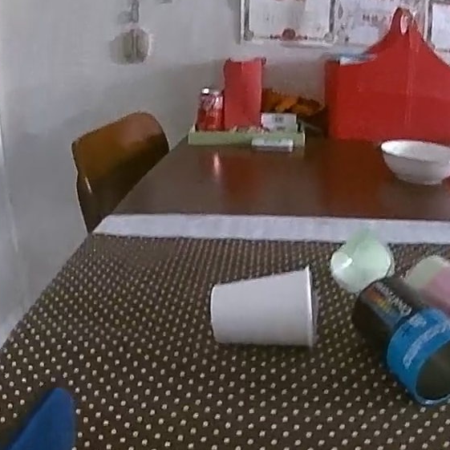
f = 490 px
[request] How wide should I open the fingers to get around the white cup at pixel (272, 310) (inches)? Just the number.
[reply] 2.3
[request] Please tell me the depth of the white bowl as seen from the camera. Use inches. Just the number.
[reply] 36.5
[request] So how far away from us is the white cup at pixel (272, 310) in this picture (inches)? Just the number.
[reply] 16.7
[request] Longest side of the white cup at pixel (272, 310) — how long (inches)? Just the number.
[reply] 3.6
